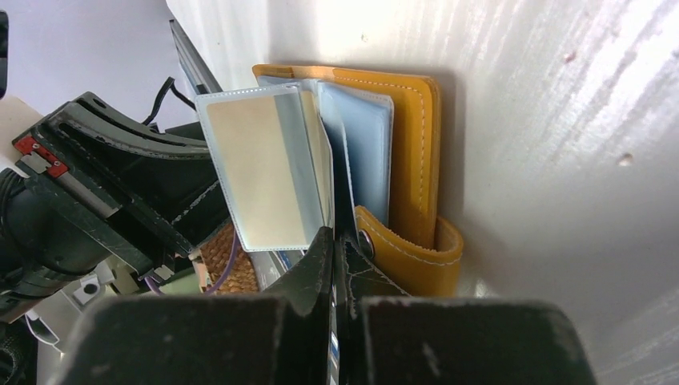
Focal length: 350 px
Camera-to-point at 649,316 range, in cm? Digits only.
6.5

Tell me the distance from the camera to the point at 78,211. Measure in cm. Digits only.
16.7

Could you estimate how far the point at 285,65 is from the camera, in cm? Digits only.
17.5

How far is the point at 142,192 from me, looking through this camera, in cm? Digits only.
19.3

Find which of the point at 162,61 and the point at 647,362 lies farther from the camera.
point at 162,61

